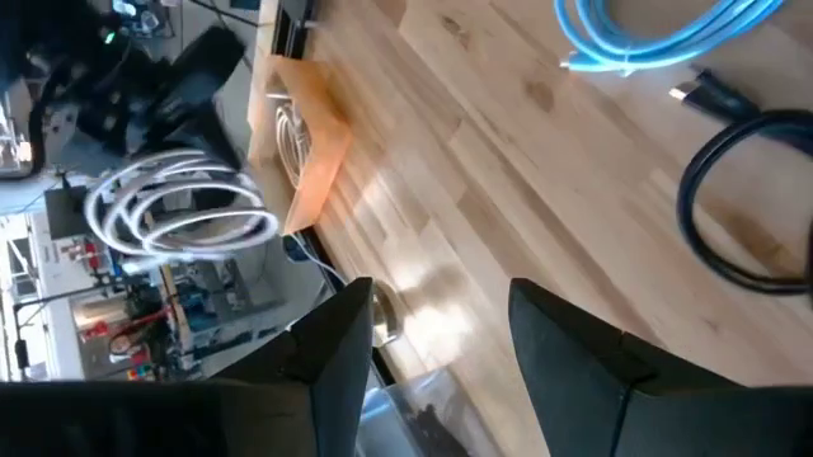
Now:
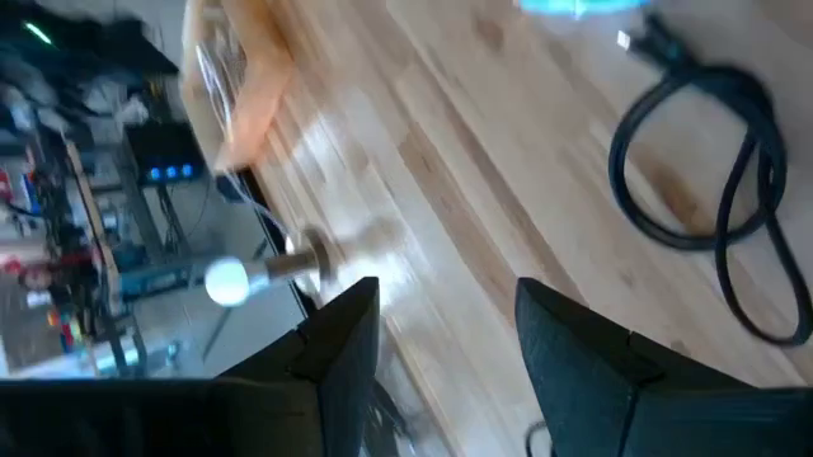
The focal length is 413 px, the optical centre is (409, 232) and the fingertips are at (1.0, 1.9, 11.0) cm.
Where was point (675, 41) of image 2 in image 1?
[733, 94]
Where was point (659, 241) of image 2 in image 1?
[742, 285]
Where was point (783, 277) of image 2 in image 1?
out of view
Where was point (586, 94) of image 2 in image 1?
[644, 146]
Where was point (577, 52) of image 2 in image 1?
[630, 108]
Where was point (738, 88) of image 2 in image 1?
[808, 134]
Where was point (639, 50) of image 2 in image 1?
[694, 103]
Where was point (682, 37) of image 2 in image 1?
[740, 87]
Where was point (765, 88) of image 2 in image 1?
out of view
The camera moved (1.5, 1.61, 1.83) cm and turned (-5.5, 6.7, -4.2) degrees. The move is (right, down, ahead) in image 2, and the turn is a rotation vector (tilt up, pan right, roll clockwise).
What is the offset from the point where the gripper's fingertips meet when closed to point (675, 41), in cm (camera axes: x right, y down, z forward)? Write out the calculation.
In image 1: (733, 94)
Lens distortion: small
With the camera's turn undone = (733, 94) rotated by (5.5, -6.7, 4.2) degrees = (680, 83)
Parallax in y = 83 - 41 = 42 px
Pixels from centre = 83 - 232 = -149 px
Depth = (focal length * move down - pixels from centre * move ahead) / parallax = (413 * 1.61 - (-149) * 1.83) / 42 = (664.93 - (-272.67)) / 42 = 937.6 / 42 = 22.3 cm
Right of the camera ~ 14.5 cm
Down from the camera ~ -10.5 cm
Offset = (right, down, depth) - fingertips = (14.5, -10.5, 22.3) - (1.0, 1.9, 11.0) = (13.5, -12.4, 11.3) cm
Between the fingers? no
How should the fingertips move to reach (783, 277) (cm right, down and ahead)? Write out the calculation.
In image 1: out of view, so can't triangulate
Estimated depth ~ 22.9 cm
Right of the camera ~ 21.0 cm
Down from the camera ~ 2.5 cm
Offset = (right, down, depth) - fingertips = (21.0, 2.5, 22.9) - (1.0, 1.9, 11.0) = (20.0, 0.6, 11.9) cm
Between the fingers? no
